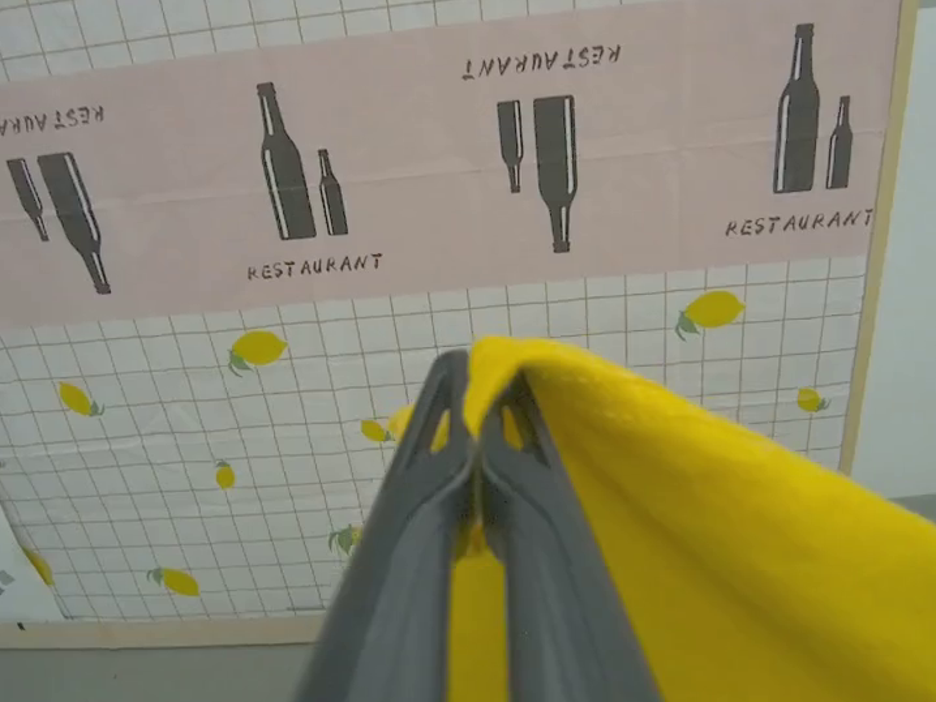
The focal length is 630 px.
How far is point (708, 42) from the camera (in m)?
0.685
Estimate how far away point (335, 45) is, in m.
0.692
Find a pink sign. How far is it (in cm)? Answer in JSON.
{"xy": [639, 136], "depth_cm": 72.4}
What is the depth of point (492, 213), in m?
0.762
